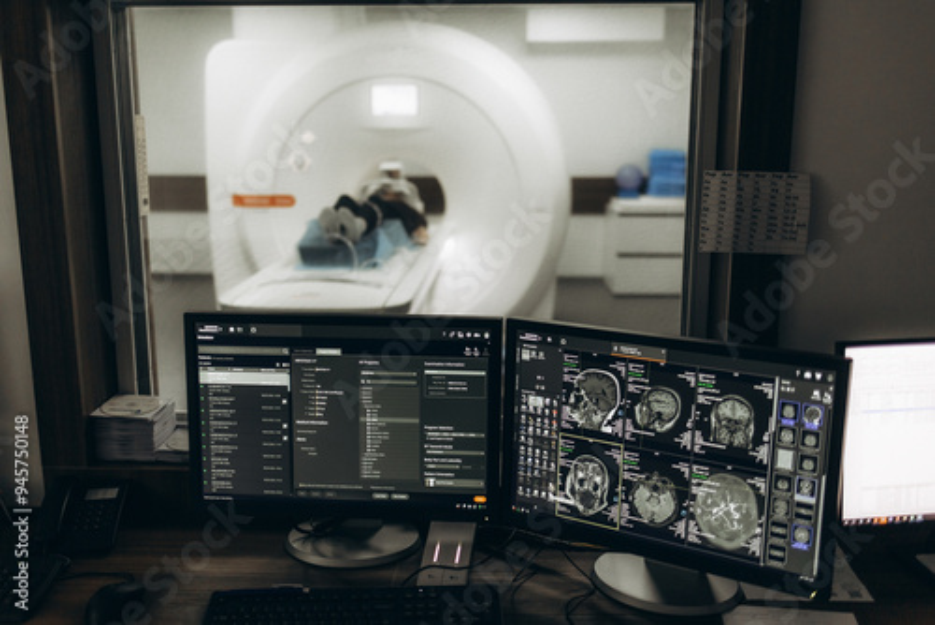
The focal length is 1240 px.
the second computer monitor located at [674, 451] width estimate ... 1.8 ft
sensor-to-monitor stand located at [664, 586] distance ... 6.5 ft
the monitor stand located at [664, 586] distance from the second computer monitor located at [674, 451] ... 0.7 ft
